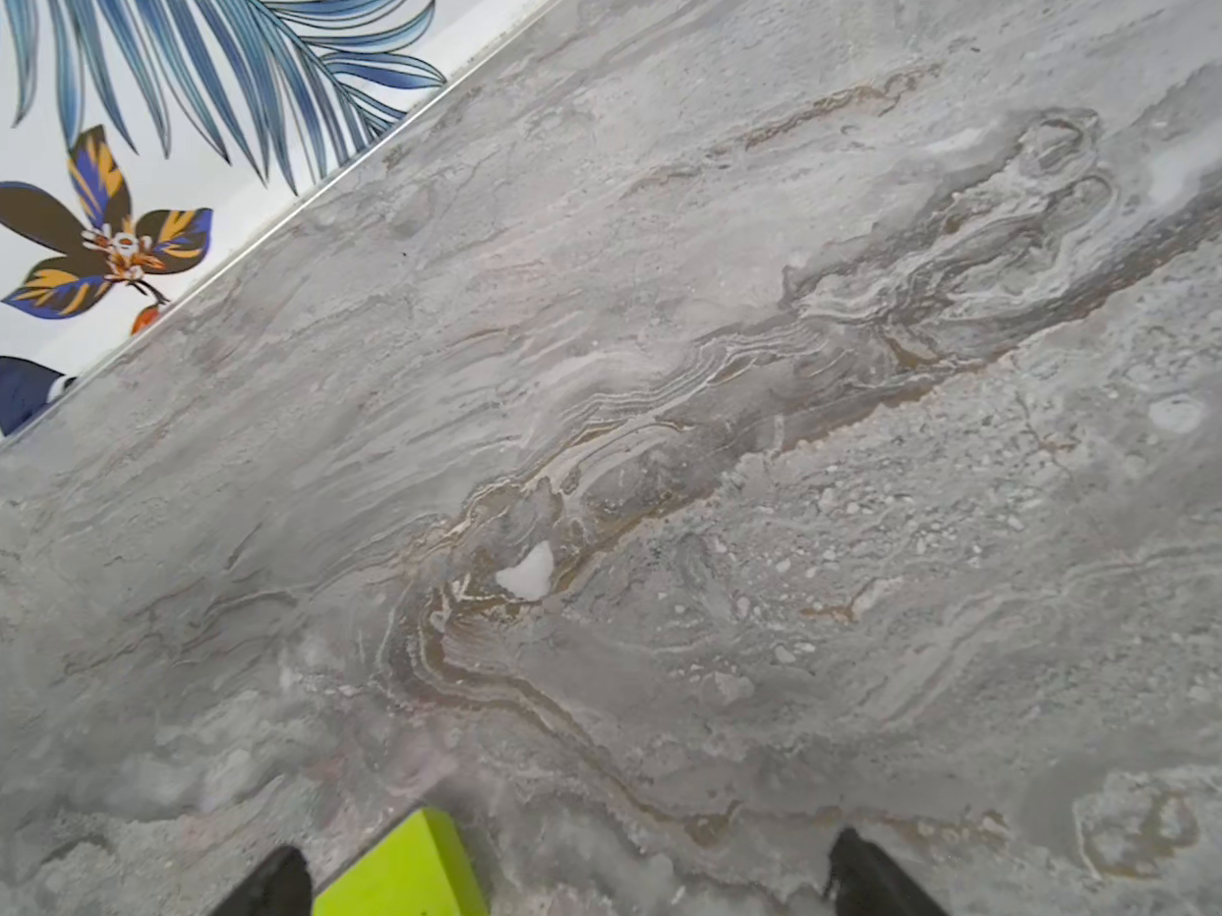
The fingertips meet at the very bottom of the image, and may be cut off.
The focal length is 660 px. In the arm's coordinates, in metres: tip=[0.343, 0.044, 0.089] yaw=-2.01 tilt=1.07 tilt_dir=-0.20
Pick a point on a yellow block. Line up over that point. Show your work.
Yellow block: pixel (401, 907)
Going straight down, the gripper lands at: (718, 913)
Error right in the image ≈ -0.079 m
Error up in the image ≈ 0.001 m
Image right, in the arm's axes = (cos(yaw), sin(yaw)) = (cos(-2.01), sin(-2.01)) = (-0.425, -0.905)
Image up, in the arm's axes = (-sin(yaw), cos(yaw)) = (0.905, -0.425)
Move = error right × image right + error up × image up = -0.079 × (-0.425, -0.905) + 0.001 × (0.905, -0.425) = (0.034, 0.071) m
New position = tip + move = (0.343, 0.044) + (0.034, 0.071) = (0.377, 0.115) m
Length of the move = √(0.034² + 0.071²) = 0.079 m
Already lined up (within 0.02 m)? 0.079 ≥ 0.02, so no
